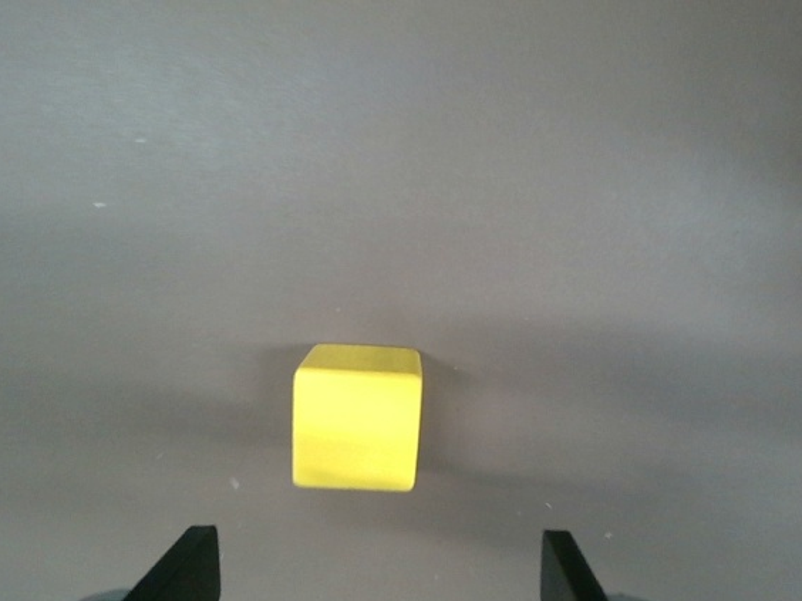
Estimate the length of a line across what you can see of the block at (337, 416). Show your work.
Real span ~ 5.1 cm
Edges: (292, 414), (420, 420)
Span in the image = sqrt((420 - 292)**2 + (420 - 414)**2) = 128 px
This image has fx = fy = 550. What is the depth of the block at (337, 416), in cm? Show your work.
Distance = focal length * real span / span in the image = 550 * 5.1 / 128 = 21.9 cm
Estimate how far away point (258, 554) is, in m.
0.283
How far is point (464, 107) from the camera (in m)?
0.239
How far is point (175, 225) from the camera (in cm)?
24.7
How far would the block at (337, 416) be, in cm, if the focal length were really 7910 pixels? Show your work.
Distance = focal length * real span / span in the image = 7910 * 5.1 / 128 = 315.2 cm
